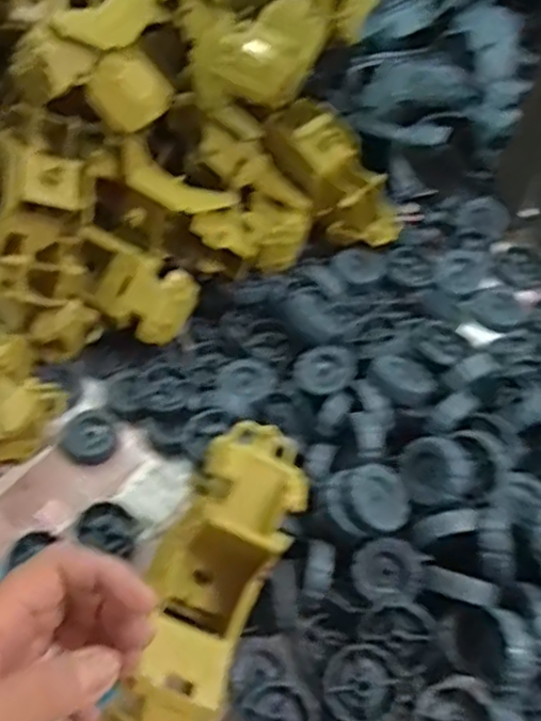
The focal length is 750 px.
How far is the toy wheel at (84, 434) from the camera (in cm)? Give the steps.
Endpoints: (58, 437), (120, 437)
Actual span ≈ 4.4 cm
Span in the image = 120 − 58 = 62 px
Depth = focal length × actual span / span in the image = 750 × 4.4 / 62 = 53.2 cm
